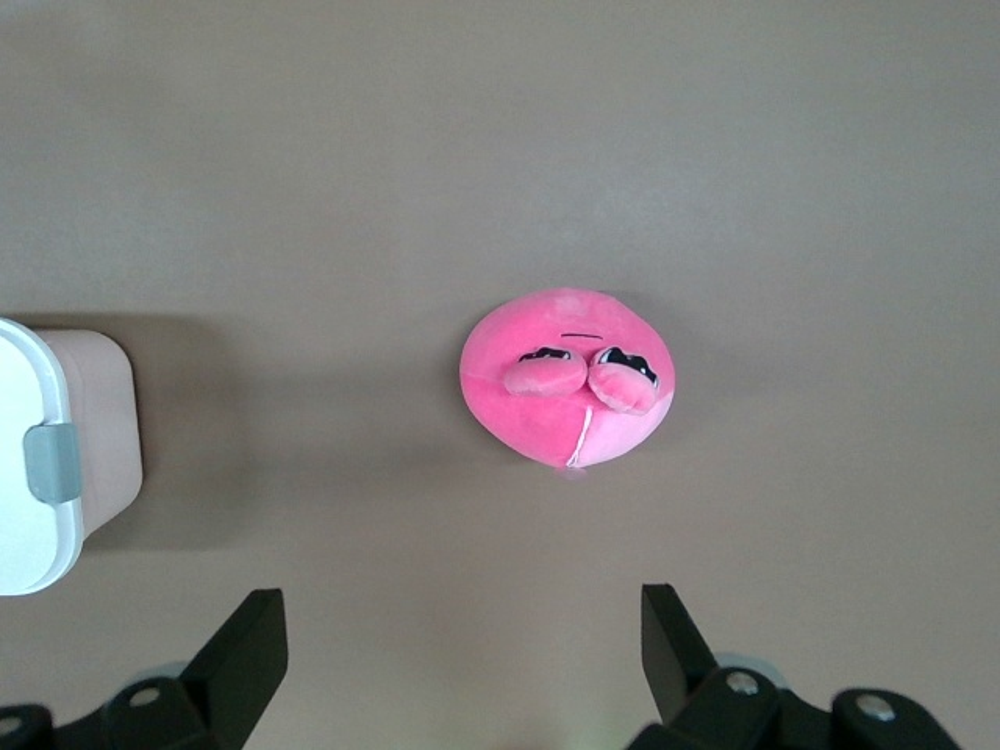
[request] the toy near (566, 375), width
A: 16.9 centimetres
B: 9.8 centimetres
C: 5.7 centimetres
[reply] A
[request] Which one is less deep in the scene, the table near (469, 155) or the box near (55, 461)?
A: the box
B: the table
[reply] A
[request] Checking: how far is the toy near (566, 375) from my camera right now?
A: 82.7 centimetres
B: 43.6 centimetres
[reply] B
